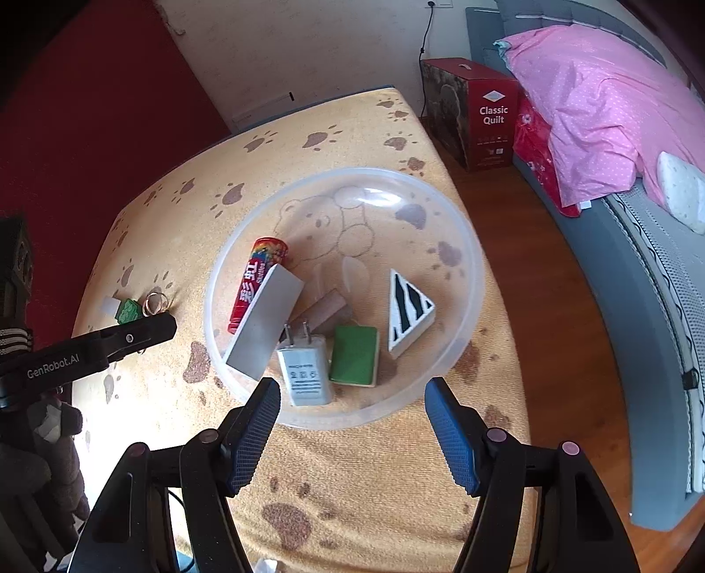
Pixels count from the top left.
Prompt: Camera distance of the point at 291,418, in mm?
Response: 159 millimetres.

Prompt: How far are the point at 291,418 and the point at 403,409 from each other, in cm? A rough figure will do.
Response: 7 centimetres.

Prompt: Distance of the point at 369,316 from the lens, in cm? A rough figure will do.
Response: 21 centimetres.

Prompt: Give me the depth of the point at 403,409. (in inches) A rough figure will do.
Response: 7 inches.

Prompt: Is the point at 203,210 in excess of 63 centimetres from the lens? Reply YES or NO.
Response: NO.

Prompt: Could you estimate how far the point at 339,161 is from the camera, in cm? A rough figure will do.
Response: 30 centimetres.

